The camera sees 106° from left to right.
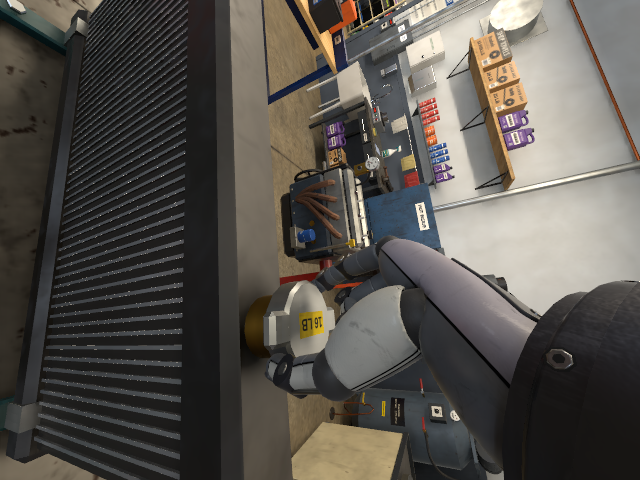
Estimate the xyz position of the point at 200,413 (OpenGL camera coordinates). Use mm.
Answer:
(-69, -101, -141)

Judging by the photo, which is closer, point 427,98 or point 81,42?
point 81,42

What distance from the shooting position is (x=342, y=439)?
2.045 m

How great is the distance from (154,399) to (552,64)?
4534mm

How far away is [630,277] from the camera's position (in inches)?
92.82

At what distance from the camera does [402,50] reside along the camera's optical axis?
3.760 m

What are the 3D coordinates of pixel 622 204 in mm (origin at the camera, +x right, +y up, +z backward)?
(3055, 359, -2455)

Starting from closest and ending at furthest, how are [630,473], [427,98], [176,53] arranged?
[630,473] → [176,53] → [427,98]

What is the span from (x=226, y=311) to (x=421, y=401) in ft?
9.944

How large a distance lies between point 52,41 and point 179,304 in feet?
1.584

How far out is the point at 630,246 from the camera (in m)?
2.388

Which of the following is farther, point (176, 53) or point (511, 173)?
point (511, 173)

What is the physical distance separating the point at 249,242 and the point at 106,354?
0.587 feet

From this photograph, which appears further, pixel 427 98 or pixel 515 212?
pixel 427 98

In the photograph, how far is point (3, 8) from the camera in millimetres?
319

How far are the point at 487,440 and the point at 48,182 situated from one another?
48.3 centimetres

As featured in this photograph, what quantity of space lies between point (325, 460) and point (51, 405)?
217.4 centimetres

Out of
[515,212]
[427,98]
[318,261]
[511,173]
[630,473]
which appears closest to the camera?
[630,473]

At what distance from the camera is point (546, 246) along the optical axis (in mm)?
2673

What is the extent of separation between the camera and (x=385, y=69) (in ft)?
12.384

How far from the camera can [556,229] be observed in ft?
8.715

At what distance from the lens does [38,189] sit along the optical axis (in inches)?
12.99

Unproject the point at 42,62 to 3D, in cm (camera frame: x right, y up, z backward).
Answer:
(-40.9, 26.2, -35.9)
